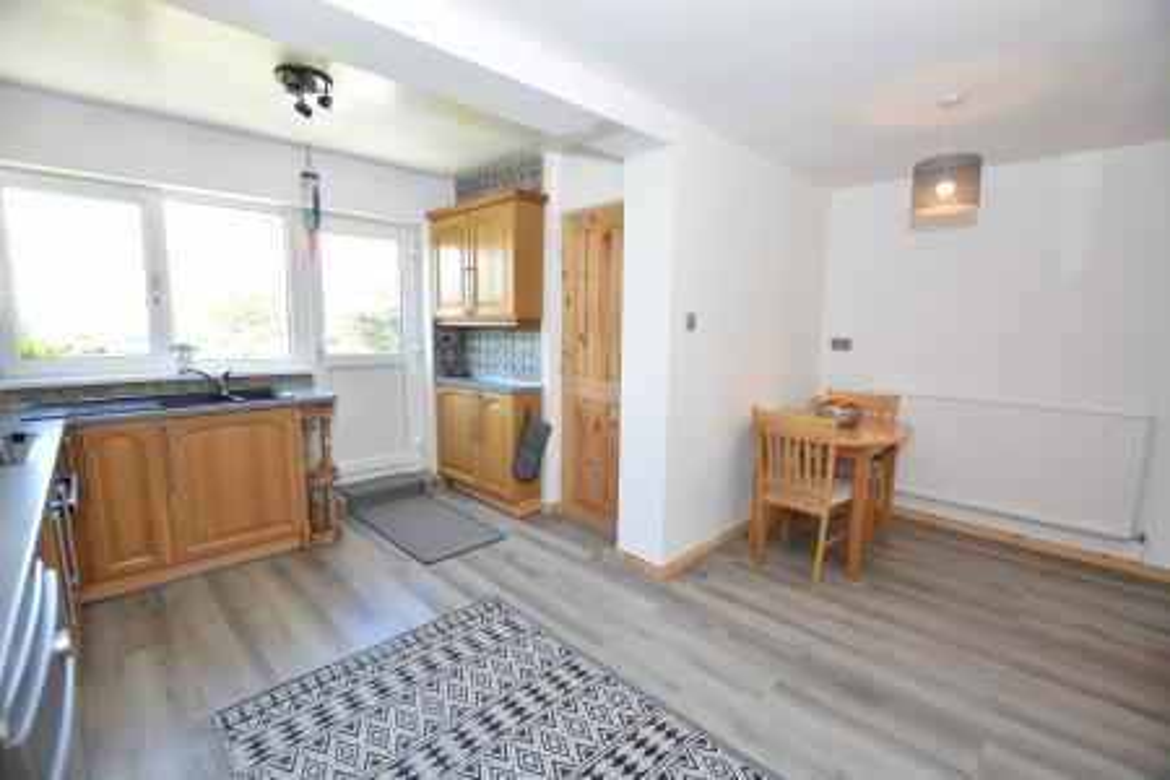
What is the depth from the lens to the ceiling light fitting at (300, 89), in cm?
230.1
